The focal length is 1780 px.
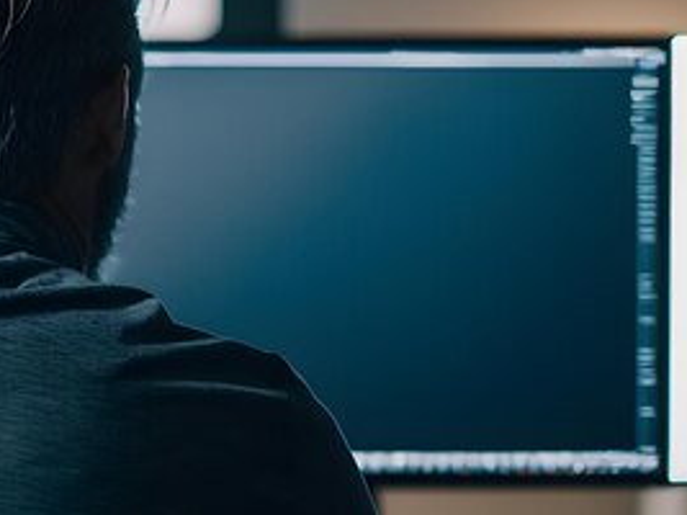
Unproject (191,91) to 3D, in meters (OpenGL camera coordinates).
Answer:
(-0.14, 0.16, -1.69)

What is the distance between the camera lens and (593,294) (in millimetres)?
1735

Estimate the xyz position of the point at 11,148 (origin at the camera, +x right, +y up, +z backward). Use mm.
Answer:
(-205, 68, -1088)

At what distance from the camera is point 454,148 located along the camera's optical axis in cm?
172

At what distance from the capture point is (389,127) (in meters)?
1.72

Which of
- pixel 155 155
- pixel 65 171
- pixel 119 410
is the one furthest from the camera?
pixel 155 155

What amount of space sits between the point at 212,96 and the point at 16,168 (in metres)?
0.62

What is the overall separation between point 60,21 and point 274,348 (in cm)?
67

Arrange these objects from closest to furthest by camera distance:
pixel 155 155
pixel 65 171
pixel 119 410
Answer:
pixel 119 410 < pixel 65 171 < pixel 155 155

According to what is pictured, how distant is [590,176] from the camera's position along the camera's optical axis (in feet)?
5.68

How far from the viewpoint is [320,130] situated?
171 cm

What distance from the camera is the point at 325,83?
1.71 meters

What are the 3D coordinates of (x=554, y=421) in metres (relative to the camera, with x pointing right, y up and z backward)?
(0.20, -0.16, -1.74)

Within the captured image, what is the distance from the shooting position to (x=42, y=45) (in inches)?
42.8

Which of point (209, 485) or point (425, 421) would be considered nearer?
point (209, 485)

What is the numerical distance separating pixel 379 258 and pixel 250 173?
0.49 feet

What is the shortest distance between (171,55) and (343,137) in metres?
0.18

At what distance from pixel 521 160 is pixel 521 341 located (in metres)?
0.17

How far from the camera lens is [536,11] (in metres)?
1.95

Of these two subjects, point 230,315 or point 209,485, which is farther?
point 230,315

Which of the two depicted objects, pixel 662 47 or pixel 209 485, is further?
pixel 662 47

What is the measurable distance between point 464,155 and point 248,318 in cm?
26

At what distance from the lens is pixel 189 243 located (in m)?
1.70
